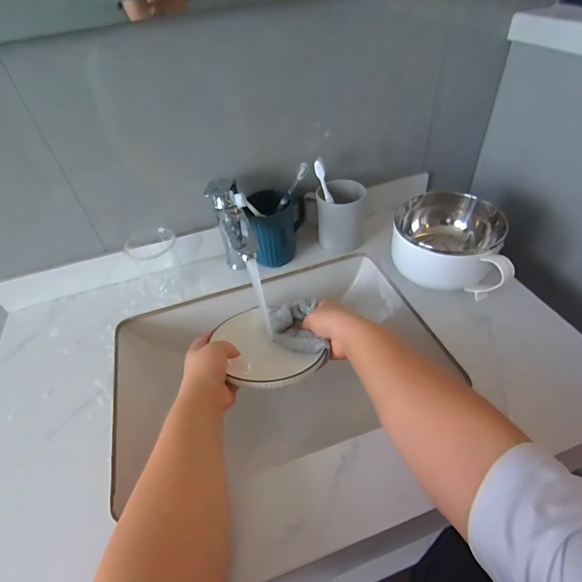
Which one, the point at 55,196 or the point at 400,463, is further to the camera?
the point at 55,196

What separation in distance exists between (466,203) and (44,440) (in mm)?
669

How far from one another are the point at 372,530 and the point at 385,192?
0.565 meters

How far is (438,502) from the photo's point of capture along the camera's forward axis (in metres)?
0.344

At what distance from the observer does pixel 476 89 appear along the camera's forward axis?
0.625 metres

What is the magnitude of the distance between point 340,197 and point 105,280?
0.440 meters

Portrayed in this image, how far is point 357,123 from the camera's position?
625mm

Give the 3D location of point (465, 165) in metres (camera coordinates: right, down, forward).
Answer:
(0.354, -0.255, 0.739)

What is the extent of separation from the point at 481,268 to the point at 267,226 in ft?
1.042

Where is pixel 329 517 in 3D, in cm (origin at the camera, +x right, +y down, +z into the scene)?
(3.8, 22.7, 36.3)

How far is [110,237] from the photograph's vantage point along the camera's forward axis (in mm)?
597

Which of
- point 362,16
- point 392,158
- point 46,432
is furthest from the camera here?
point 392,158

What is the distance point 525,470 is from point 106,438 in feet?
1.442

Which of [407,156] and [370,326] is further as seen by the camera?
[407,156]

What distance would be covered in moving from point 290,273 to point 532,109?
48.6 cm

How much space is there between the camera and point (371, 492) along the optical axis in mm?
372

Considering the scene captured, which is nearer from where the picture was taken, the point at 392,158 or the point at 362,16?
the point at 362,16

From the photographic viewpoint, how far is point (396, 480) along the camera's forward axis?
37.0 cm

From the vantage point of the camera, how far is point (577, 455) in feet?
2.289

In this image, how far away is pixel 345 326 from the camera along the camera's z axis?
48.9 cm

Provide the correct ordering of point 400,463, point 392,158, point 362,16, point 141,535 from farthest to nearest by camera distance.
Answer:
1. point 392,158
2. point 362,16
3. point 400,463
4. point 141,535

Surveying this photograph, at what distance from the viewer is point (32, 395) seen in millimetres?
495

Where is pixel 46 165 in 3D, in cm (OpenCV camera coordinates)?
(-33.8, -17.4, 50.4)
